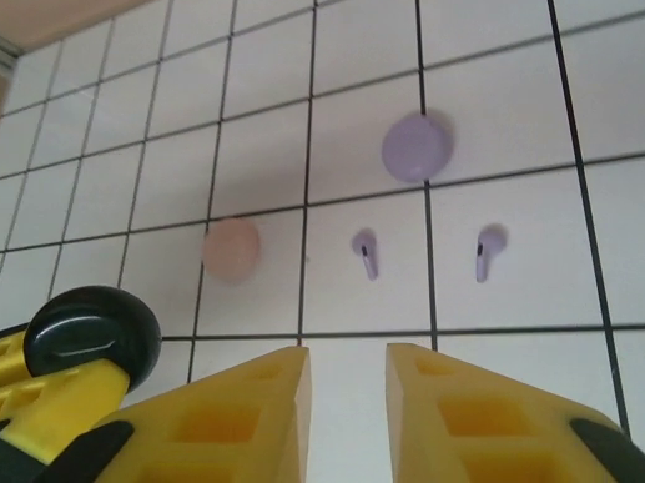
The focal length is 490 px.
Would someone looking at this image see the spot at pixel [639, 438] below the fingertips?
yes
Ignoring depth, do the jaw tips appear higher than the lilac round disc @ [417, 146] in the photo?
no
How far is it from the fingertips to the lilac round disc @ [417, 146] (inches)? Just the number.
10.5
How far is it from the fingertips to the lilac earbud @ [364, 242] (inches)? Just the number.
10.4
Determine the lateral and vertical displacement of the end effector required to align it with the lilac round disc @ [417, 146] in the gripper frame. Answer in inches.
2.1 right; 2.2 down
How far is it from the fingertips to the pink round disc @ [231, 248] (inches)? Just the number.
12.2
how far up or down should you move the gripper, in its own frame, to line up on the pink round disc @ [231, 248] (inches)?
5.7 down
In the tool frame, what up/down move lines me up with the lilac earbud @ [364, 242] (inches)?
4.8 down
